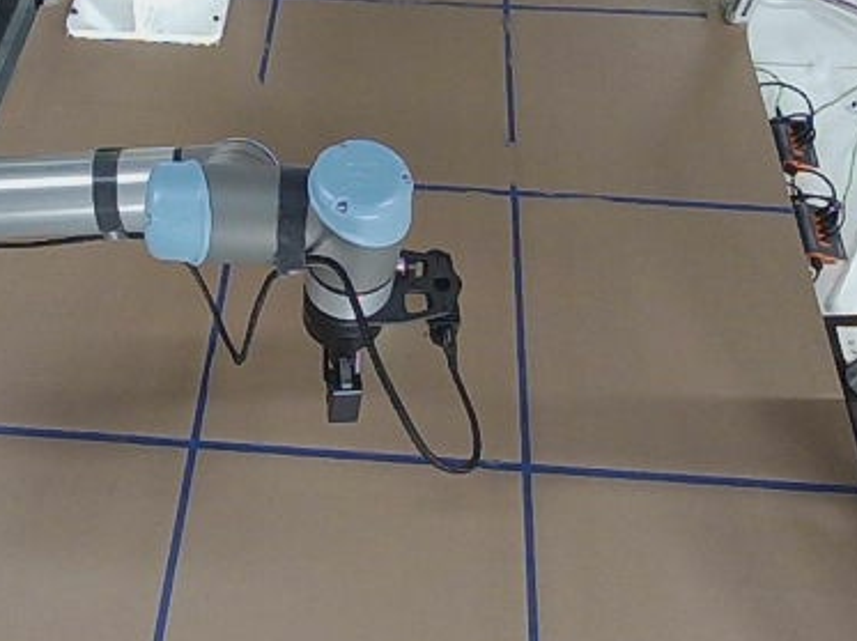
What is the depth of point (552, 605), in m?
0.92
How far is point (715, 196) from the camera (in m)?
1.24
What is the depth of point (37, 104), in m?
1.34
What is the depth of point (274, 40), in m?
1.42
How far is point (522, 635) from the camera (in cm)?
90.7
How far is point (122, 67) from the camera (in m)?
1.38
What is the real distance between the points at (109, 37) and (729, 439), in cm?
109.8
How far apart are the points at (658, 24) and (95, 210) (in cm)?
108.0
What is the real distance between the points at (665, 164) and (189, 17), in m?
0.80
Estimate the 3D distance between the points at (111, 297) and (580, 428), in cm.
62.9
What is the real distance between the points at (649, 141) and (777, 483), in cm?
52.5
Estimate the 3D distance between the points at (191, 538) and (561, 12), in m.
1.02
